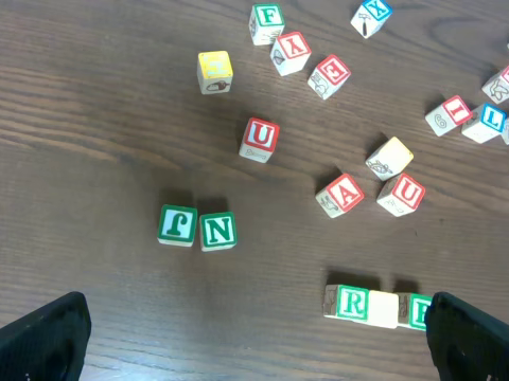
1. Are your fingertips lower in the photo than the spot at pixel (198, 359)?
no
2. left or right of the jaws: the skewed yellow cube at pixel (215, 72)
left
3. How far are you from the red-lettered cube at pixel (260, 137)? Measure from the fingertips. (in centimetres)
about 25.0 centimetres
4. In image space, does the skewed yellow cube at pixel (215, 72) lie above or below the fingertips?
above
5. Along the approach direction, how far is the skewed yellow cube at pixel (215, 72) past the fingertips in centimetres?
about 28.7 centimetres
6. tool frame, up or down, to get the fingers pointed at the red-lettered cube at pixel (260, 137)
down
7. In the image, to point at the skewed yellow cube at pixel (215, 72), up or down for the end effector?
up
